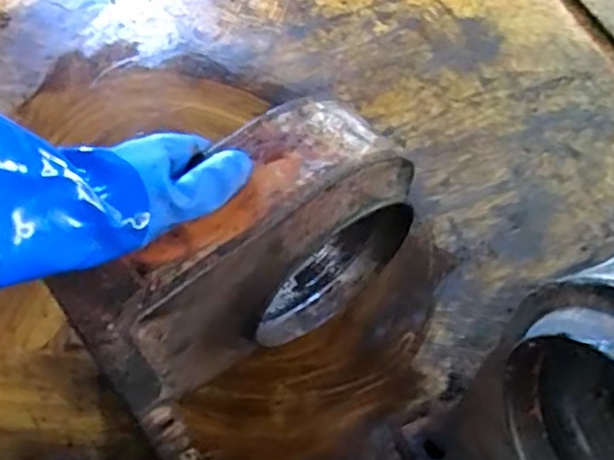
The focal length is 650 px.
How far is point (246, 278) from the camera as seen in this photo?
492 millimetres

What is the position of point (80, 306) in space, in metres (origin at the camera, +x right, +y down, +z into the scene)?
(-0.151, 0.051, 0.427)

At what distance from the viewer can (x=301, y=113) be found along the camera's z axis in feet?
1.679

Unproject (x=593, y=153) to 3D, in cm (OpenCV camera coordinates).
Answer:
(36.3, -9.8, 84.6)

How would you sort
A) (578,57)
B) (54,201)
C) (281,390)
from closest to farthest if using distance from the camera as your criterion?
1. (54,201)
2. (281,390)
3. (578,57)

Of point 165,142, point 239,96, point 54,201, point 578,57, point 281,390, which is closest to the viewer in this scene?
point 54,201

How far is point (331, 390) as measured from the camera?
2.084 feet

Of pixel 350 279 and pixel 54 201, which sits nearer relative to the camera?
pixel 54 201

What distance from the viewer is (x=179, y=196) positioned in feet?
1.412

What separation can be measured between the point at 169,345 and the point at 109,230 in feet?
0.364

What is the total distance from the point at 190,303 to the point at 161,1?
633 millimetres

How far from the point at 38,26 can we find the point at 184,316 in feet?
2.000

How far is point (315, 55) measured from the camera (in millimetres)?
908

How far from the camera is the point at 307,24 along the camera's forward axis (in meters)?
0.946

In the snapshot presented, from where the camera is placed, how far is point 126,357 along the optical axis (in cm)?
40.7

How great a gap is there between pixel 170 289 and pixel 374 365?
29.0 centimetres

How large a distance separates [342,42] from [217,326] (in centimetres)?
54.3

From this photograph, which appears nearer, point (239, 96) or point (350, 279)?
point (350, 279)

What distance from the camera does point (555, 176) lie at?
0.819m

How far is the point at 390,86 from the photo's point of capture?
0.882 metres

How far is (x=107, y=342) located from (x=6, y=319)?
0.889 ft

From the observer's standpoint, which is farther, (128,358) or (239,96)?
(239,96)

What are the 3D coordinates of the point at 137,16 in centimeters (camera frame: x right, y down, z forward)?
(-24.2, -30.5, 91.5)
